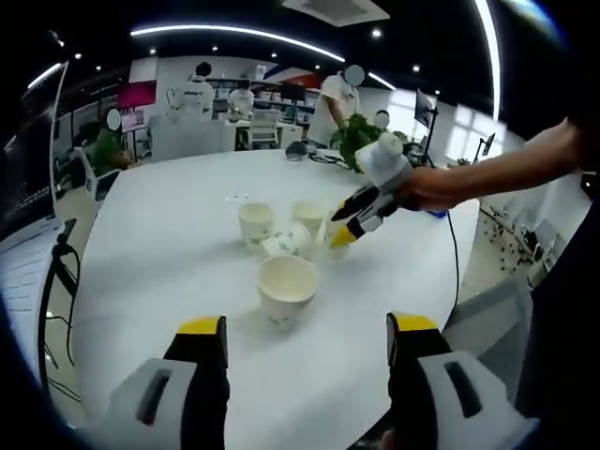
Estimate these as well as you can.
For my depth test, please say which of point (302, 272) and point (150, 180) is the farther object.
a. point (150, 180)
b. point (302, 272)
a
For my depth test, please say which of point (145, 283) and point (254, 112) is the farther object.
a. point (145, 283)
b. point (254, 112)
b
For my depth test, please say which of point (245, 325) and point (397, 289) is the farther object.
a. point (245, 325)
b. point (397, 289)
b
